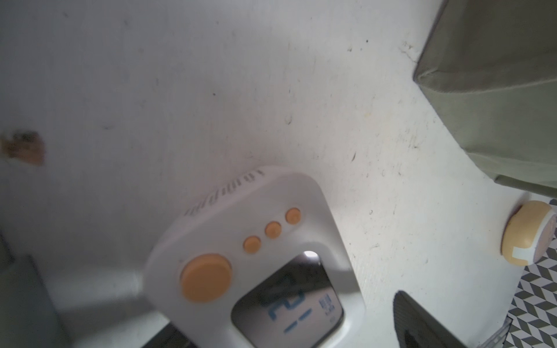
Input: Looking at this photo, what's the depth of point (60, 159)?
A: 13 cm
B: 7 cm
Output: B
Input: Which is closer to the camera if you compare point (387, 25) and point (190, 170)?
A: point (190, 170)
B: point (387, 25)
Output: A
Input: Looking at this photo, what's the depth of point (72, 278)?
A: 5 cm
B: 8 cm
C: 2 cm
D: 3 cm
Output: B
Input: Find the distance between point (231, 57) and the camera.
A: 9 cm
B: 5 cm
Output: A
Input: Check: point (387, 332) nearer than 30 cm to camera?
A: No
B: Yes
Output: B
